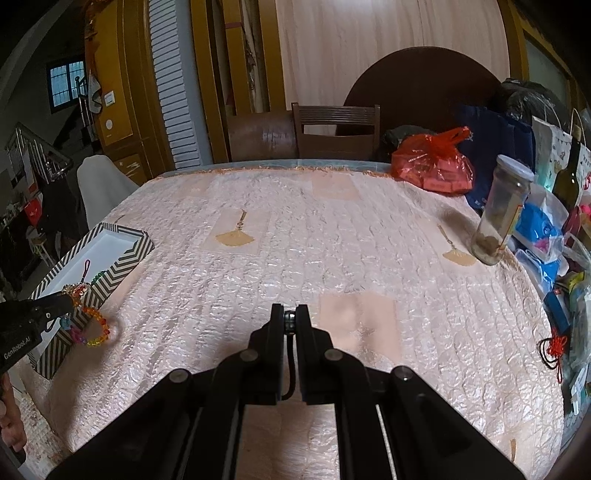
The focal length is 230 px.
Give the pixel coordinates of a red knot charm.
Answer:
[554,345]

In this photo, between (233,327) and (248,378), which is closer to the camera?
(248,378)

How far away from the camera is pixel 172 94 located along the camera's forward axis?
2.916 ft

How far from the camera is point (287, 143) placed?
97.3cm

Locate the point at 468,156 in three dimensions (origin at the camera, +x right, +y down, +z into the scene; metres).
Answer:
(0.458, -0.240, 0.389)

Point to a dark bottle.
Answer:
(569, 177)

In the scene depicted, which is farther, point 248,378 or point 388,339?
point 388,339

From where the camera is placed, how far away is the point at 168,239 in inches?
15.46

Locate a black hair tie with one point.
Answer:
(292,355)

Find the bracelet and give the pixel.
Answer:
[96,329]

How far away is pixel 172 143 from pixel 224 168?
0.724 m

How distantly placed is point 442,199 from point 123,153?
156.3 centimetres

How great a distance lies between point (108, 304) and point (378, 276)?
16.22 inches

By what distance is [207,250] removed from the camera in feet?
1.174

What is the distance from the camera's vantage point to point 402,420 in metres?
0.046

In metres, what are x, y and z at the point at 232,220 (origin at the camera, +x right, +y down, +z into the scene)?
(-0.100, -0.061, 0.419)

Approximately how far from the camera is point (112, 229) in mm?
409

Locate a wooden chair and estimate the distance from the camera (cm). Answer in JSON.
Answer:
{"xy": [336, 129], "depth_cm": 107.0}

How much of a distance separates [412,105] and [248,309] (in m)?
1.168

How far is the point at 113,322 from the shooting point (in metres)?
0.249

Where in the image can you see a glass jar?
(502, 211)

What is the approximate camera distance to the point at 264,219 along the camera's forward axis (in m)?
0.412

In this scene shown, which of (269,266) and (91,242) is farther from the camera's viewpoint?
(91,242)
